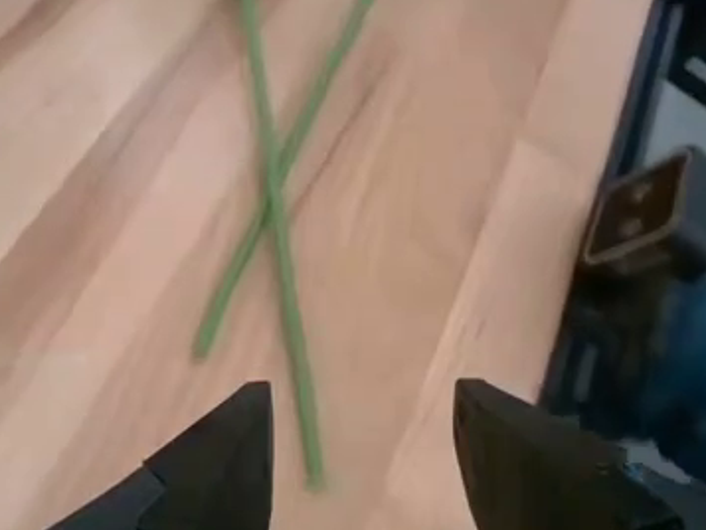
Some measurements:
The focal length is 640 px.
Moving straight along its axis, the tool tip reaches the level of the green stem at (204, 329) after 4.1 in.
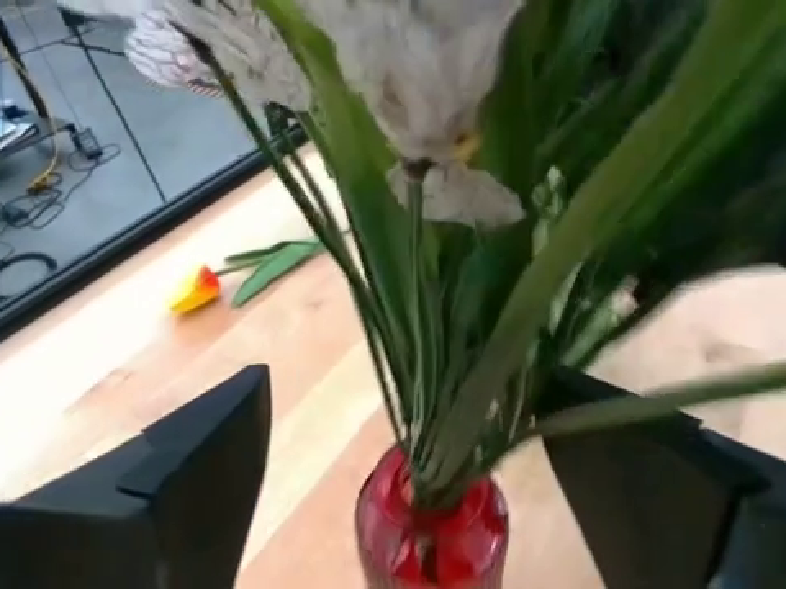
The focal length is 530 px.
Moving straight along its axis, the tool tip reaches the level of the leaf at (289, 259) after 14.2 in.
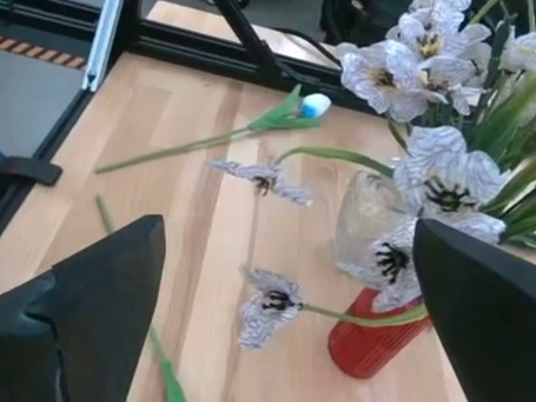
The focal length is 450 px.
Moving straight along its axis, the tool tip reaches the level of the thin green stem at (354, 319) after 7.2 in.
